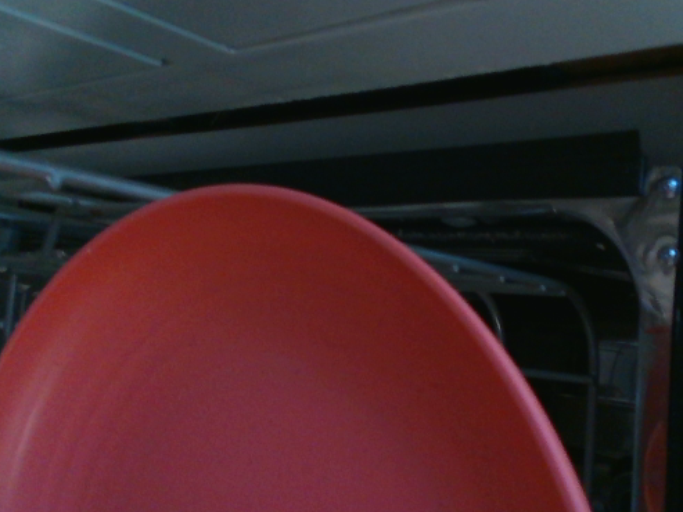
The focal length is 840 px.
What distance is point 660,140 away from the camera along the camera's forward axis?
0.346 m

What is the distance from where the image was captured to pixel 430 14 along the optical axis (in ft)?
0.967

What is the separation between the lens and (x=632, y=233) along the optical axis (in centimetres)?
33.9

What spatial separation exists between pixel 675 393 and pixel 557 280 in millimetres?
104

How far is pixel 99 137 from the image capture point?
59.7cm

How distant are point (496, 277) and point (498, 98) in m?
0.088

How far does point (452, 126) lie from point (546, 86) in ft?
0.174

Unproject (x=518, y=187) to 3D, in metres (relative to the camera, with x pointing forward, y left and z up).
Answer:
(0.370, -0.079, 0.031)

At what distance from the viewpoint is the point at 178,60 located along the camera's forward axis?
382 mm

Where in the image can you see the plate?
(269, 415)

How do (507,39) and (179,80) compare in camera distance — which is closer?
(507,39)

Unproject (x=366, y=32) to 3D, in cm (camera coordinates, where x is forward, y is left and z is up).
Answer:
(31.8, -0.9, 8.5)

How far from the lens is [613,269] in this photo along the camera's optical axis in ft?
1.254

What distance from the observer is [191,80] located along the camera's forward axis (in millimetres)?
412

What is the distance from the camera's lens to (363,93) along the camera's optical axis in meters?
0.442

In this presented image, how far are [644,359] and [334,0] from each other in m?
0.184
